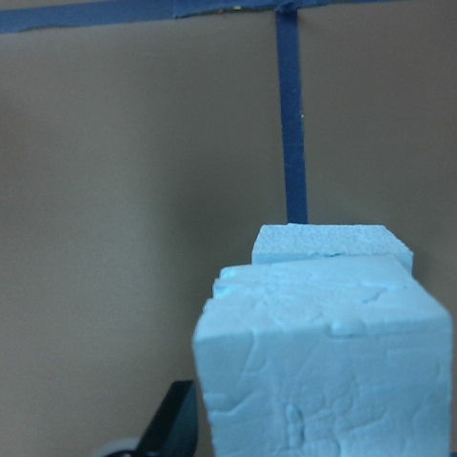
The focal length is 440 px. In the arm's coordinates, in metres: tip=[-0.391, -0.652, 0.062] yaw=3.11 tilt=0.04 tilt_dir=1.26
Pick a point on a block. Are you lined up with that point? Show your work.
Block: at (291, 242)
Spot straight below the gripper: (319, 322)
Gap right in the picture ≈ -0.013 m
Gap up in the picture ≈ 0.051 m
Picture right, in the arm's axes = (cos(yaw), sin(yaw)) = (cos(3.11), sin(3.11)) = (-1.000, 0.032)
Picture up, in the arm's axes = (-sin(yaw), cos(yaw)) = (-0.032, -1.000)
Move = gap right · picture right + gap up · picture up = -0.013 · (-1.000, 0.032) + 0.051 · (-0.032, -1.000) = (0.011, -0.051) m
New position = tip + move = (-0.391, -0.652) + (0.011, -0.051) = (-0.380, -0.703) m
Distance to move = √(0.011² + (-0.051)²) = 0.052 m
Lined up (within 0.02 m)? 0.052 ≥ 0.02, so no
